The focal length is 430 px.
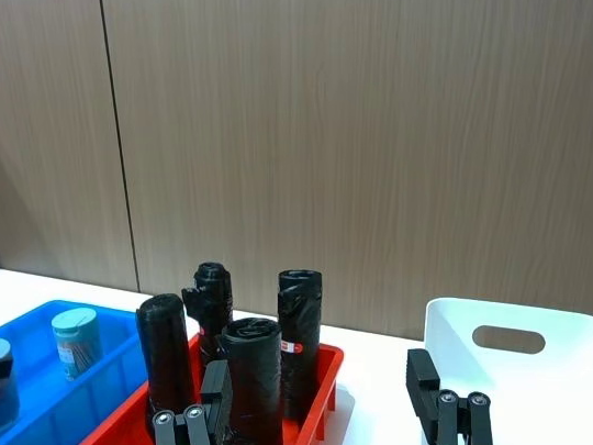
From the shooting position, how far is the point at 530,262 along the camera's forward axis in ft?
1.767

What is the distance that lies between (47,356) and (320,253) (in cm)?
38.5

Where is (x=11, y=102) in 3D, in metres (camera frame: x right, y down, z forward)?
(-0.467, -0.196, 0.720)

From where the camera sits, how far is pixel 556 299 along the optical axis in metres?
0.541

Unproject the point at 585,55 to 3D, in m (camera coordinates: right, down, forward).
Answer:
(0.314, -0.182, 0.461)

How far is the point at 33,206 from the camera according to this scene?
0.776 m

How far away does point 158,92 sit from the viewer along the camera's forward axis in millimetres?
639

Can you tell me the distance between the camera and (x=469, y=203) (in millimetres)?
544

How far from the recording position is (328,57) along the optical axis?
551 millimetres

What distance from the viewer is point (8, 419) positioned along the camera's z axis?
41.6 cm

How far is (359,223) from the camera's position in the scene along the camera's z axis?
1.960 feet

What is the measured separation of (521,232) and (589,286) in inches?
4.22

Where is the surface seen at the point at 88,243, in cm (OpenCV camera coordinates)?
(-36.3, 3.7, 76.2)

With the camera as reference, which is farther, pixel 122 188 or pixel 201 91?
pixel 122 188

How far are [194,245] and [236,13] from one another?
344 mm

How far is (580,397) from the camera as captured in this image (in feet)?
1.497

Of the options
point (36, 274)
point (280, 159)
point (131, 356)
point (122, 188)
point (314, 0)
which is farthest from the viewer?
point (36, 274)

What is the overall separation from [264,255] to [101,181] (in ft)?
0.981

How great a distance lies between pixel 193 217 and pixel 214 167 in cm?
9.0

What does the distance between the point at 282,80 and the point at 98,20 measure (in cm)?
28.9

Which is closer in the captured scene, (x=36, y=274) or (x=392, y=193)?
(x=392, y=193)

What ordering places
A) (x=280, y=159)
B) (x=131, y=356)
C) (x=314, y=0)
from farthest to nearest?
(x=280, y=159)
(x=314, y=0)
(x=131, y=356)

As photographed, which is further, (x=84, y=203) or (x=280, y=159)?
(x=84, y=203)
